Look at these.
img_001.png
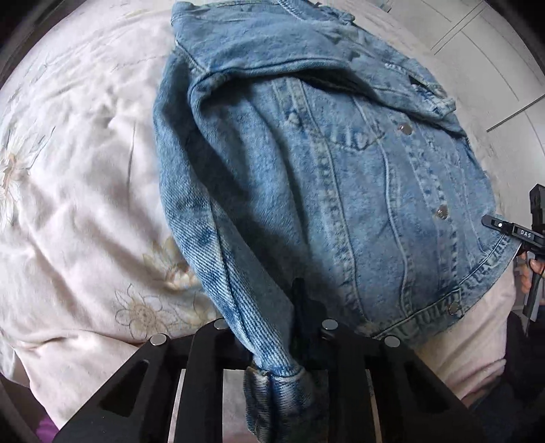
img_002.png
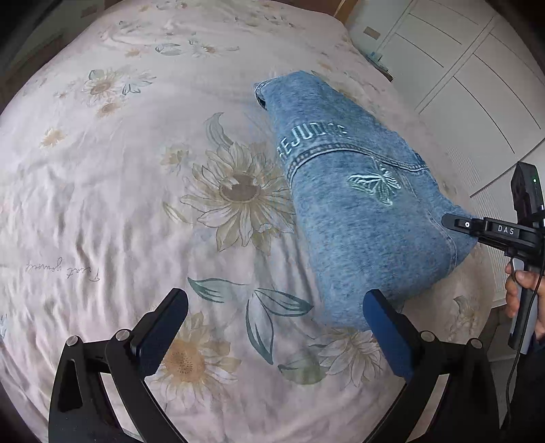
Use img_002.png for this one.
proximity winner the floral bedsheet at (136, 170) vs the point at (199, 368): The point at (199, 368).
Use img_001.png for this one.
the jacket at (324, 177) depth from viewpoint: 5.3 inches.
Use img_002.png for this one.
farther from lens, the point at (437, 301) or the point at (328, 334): The point at (437, 301).
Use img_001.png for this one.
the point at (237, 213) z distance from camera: 4.6 inches.
